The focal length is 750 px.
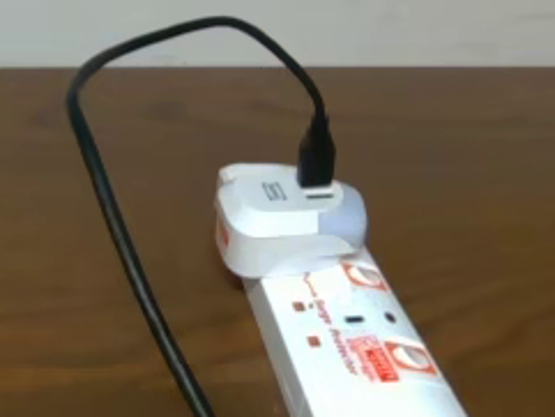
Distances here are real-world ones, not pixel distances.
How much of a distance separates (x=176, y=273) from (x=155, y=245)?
1.02 inches

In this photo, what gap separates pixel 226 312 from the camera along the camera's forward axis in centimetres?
36.0

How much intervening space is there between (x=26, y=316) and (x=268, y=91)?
1.016 ft

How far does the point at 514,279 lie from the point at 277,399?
0.169 meters

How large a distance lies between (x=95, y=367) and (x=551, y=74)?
0.533 m

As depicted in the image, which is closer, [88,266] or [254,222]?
[254,222]

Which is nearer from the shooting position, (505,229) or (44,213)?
(44,213)

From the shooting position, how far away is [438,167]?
0.523m

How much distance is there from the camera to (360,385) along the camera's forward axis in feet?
0.992

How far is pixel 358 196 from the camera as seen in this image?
369mm

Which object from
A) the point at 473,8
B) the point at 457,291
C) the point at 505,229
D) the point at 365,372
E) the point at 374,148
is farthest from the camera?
the point at 473,8

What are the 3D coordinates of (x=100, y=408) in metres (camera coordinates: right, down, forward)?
(-0.073, 0.082, 0.301)

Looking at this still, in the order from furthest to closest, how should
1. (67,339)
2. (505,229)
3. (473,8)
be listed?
(473,8) > (505,229) > (67,339)

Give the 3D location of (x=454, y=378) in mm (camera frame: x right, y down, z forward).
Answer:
(78, 77, 352)

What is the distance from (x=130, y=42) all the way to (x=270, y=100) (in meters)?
0.121

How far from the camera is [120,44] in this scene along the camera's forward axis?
0.581m

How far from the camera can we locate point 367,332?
0.326 metres

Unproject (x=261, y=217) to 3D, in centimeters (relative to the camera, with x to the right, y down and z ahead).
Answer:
(-0.8, 0.4, 34.5)

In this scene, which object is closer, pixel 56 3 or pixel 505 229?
pixel 505 229

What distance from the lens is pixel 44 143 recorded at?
18.91 inches

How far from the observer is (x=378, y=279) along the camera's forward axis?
14.15 inches

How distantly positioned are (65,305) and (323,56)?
0.376 metres

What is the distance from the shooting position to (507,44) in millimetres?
697
